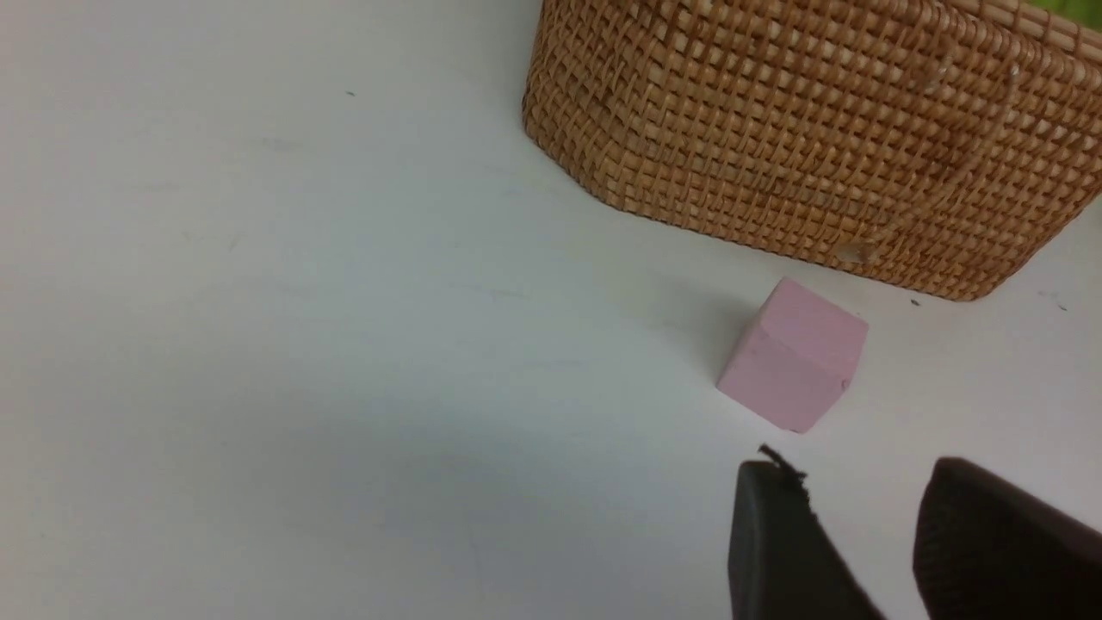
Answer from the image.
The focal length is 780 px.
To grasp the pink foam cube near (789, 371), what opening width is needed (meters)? I'd estimate 0.036m.
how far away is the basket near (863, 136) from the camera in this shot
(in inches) 11.8in from the camera.
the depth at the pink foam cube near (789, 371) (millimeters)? The pink foam cube near (789, 371) sits about 256mm away.
